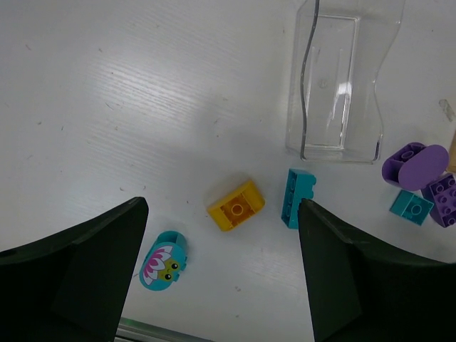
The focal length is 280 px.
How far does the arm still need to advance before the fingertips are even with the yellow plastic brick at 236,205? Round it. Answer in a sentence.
The gripper's remaining advance to be level with the yellow plastic brick at 236,205 is 0.09m.
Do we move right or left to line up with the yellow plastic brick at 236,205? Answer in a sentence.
With the gripper as reference, the yellow plastic brick at 236,205 sits to the right.
